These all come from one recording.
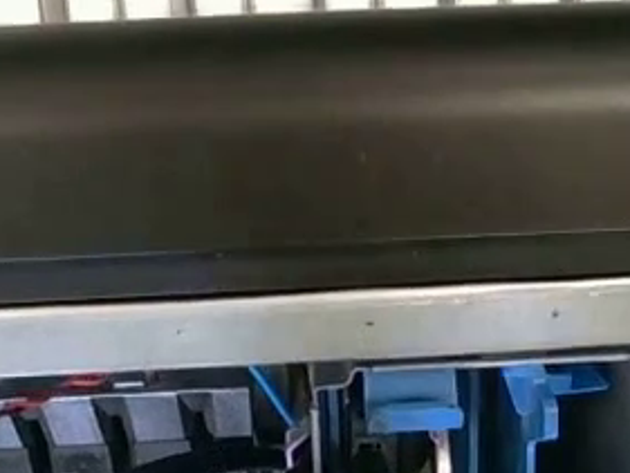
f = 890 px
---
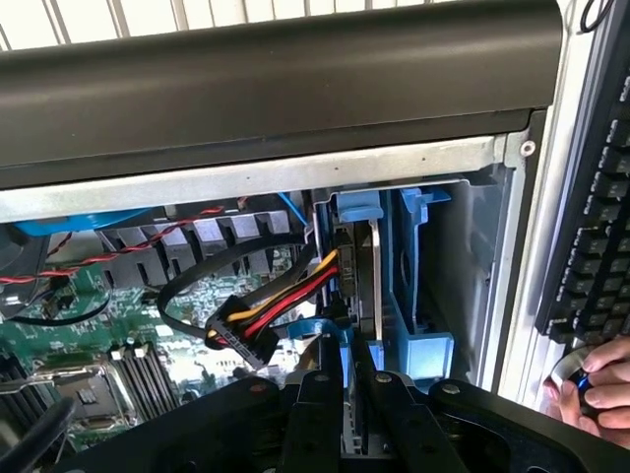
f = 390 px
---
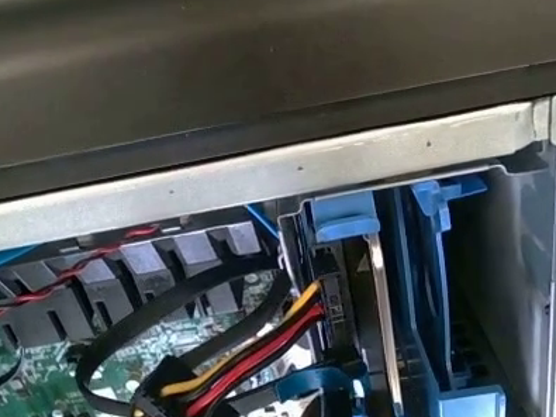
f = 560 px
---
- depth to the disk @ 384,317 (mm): 161
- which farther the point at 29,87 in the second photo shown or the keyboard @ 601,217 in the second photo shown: keyboard @ 601,217 in the second photo shown
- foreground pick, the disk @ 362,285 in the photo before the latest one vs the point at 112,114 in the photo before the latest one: point at 112,114 in the photo before the latest one
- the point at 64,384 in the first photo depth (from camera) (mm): 198
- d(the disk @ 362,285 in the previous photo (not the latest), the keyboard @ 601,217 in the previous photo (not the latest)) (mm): 234
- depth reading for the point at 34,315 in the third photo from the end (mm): 131
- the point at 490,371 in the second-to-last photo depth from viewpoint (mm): 174
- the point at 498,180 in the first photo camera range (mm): 127
